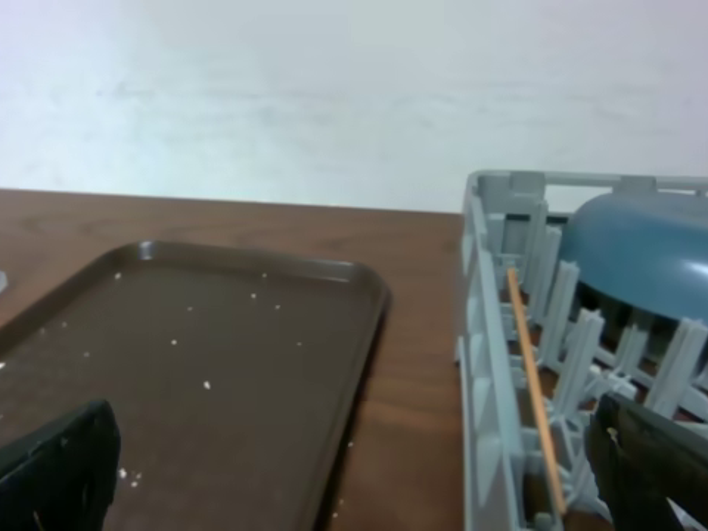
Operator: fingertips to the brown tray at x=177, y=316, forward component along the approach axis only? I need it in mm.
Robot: 291 millimetres more.
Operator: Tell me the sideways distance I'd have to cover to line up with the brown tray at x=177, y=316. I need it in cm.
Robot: It's 15.0 centimetres to the left.
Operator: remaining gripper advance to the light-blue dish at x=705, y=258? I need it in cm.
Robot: 18.1 centimetres along the approach axis.
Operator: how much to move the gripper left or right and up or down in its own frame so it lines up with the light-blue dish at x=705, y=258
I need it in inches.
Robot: It's 8.2 inches to the right and 1.6 inches down.
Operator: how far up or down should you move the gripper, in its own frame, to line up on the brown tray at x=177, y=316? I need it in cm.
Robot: The up/down move of the end effector in its own frame that lines it up with the brown tray at x=177, y=316 is 14.6 centimetres down.
